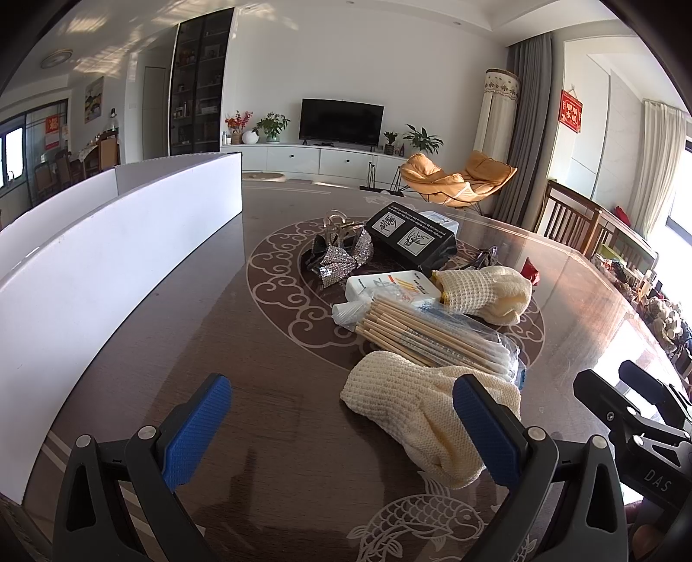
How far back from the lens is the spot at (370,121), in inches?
It's roughly 93.2 in from the lens.
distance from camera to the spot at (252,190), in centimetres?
Maybe 51.1 cm.
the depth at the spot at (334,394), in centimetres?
It's 16.1 cm away.
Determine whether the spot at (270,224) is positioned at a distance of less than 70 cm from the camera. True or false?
True
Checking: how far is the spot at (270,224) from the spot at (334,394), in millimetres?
Estimated: 281 mm.
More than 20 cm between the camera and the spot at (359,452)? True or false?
False
